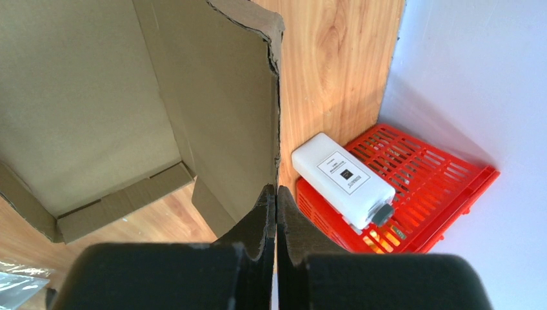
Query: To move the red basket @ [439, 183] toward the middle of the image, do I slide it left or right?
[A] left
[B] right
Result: [A]
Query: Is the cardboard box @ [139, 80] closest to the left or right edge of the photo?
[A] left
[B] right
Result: [A]
